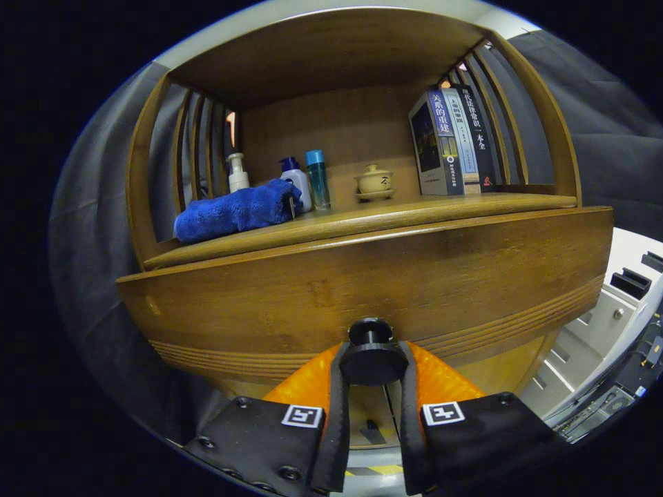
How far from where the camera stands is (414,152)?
1.551ft

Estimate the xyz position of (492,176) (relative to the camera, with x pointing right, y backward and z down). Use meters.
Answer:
(0.280, -0.302, -0.154)

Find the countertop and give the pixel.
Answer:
(410, 210)

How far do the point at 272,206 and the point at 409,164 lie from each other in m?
0.38

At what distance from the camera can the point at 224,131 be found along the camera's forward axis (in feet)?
1.45

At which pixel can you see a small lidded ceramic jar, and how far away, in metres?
(374, 182), 0.429 metres

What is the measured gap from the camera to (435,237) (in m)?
0.14

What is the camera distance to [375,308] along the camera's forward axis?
0.518ft

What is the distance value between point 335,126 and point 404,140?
180 mm

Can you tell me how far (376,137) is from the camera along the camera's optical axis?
479 mm

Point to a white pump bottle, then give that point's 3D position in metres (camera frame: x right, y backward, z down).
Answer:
(237, 172), at (-0.232, -0.464, -0.200)

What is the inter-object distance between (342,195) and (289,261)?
40.4cm

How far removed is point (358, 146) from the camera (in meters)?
0.49

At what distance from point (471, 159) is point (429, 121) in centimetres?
11.7

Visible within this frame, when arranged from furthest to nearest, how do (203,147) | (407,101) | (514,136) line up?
(407,101) > (203,147) > (514,136)

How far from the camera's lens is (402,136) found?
467 mm

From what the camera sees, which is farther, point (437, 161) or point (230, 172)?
point (230, 172)

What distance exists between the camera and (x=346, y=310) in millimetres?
160

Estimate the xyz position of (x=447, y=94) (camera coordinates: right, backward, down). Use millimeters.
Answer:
(191, -268, -335)

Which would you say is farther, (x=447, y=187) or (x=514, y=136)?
(x=447, y=187)

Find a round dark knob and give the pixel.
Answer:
[371, 356]

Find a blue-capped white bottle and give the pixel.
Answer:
(295, 181)

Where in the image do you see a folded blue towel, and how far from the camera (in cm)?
[237, 209], 26.7 cm
